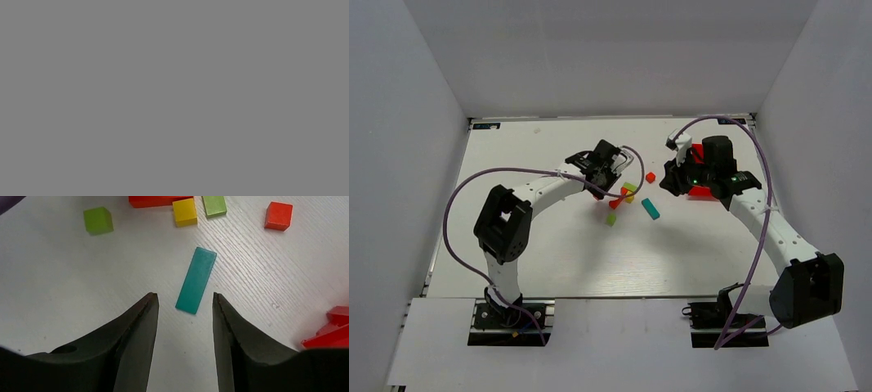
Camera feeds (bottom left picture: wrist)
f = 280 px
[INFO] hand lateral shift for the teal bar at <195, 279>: right 0.004 m
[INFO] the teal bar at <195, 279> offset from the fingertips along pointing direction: 0.114 m
